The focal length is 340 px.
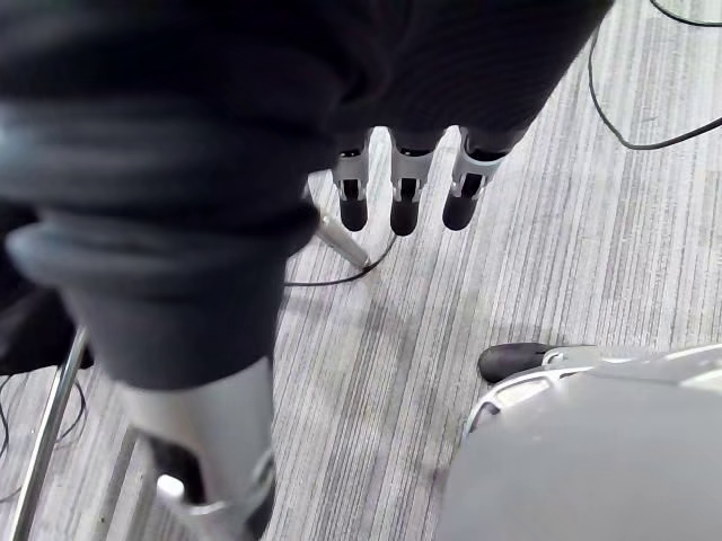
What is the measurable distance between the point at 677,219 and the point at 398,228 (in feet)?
1.957

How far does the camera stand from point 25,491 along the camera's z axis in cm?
54.7

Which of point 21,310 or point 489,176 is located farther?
point 21,310

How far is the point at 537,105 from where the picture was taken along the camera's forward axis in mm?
83

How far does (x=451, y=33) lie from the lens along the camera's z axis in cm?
6.0

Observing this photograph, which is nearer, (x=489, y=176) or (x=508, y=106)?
(x=508, y=106)

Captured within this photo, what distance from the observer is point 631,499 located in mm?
158

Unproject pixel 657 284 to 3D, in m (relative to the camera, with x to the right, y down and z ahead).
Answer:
(0.465, 0.003, 0.515)

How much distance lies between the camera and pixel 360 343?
1.951ft

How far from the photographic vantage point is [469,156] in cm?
12.3

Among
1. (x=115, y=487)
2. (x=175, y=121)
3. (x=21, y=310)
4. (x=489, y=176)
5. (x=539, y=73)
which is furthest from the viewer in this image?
(x=115, y=487)

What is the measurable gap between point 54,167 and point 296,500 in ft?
2.096

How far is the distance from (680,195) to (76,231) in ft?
2.472

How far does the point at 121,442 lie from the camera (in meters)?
0.651

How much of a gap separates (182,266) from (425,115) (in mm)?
64

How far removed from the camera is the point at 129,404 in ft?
0.213

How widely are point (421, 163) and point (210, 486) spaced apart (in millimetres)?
128

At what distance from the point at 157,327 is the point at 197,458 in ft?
0.102

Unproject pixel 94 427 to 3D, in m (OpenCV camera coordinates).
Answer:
(-0.508, 0.287, 0.671)

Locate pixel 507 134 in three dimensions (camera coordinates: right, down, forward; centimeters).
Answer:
(4.2, -4.0, 9.3)

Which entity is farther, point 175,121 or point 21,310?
point 21,310

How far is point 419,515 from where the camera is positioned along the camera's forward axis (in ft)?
1.703

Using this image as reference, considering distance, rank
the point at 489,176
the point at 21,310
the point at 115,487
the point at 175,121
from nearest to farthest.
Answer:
1. the point at 175,121
2. the point at 489,176
3. the point at 21,310
4. the point at 115,487
